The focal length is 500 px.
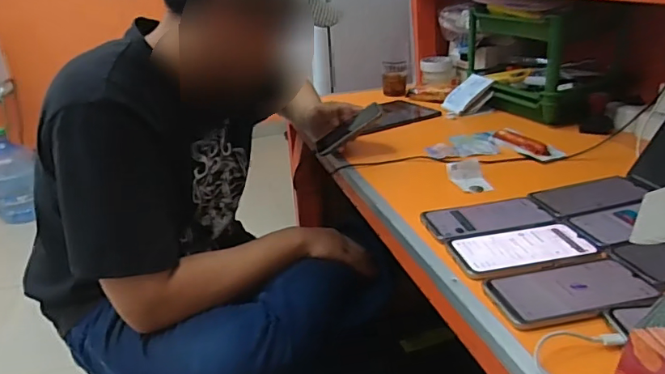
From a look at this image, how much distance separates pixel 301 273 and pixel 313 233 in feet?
0.329

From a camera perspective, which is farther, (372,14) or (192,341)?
(372,14)

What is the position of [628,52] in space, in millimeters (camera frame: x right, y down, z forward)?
(649, -295, 1087)

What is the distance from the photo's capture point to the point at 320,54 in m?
1.492

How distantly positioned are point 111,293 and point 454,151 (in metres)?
0.633

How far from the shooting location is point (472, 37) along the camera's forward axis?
118.3 cm

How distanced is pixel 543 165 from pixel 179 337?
65.1cm

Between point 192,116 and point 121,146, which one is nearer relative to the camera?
point 121,146

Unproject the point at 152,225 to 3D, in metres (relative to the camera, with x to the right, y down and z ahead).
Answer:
(-0.265, 0.057, 0.731)

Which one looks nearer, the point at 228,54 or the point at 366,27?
the point at 228,54

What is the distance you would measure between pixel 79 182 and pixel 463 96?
837 mm

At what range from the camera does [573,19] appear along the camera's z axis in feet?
4.055

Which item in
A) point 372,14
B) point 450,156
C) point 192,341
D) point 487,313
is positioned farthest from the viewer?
point 372,14

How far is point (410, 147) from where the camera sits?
0.942 m

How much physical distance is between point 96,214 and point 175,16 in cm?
32.4

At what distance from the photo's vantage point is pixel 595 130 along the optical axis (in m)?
1.030

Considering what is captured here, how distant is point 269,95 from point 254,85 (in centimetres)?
3.8

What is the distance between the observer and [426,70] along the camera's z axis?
1412 mm

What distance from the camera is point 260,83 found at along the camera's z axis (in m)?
0.962

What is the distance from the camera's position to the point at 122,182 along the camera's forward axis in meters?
0.705

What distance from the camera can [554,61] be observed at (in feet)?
3.242

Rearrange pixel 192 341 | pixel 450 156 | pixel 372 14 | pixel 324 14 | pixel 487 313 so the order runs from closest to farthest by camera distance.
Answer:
pixel 487 313
pixel 192 341
pixel 324 14
pixel 450 156
pixel 372 14

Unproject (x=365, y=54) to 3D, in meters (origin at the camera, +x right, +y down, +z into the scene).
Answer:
(0.095, -0.384, 1.442)
